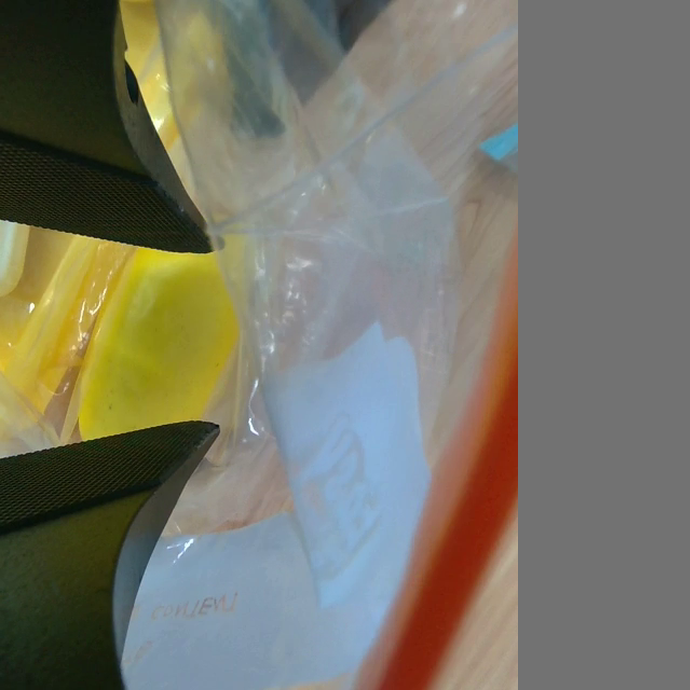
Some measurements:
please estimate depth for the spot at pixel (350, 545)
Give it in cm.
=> The camera depth at the spot at pixel (350, 545) is 21.8 centimeters.
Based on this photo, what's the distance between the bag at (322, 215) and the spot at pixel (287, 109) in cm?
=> In the real scene, the bag at (322, 215) and the spot at pixel (287, 109) are separated by 6.1 centimeters, point to point.
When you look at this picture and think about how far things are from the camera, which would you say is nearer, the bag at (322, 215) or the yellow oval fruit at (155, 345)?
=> In this photo, of the bag at (322, 215) and the yellow oval fruit at (155, 345), the one closer to the camera is the yellow oval fruit.
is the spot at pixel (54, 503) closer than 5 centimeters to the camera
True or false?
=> False.
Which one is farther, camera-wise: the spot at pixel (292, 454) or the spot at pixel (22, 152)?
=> In terms of distance to the camera, between the spot at pixel (292, 454) and the spot at pixel (22, 152) the larger belongs to the spot at pixel (292, 454).
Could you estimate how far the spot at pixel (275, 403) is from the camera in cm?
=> The distance from the camera to the spot at pixel (275, 403) is 22.2 centimeters.
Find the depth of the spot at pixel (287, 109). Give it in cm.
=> From the viewpoint of this photo, the spot at pixel (287, 109) is 22.2 centimeters away.
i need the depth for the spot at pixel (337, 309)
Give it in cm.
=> The camera sees the spot at pixel (337, 309) at a depth of 22.2 centimeters.
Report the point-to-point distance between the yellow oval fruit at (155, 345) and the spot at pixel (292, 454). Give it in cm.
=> The 3D distance between the yellow oval fruit at (155, 345) and the spot at pixel (292, 454) comes to 9.2 centimeters.
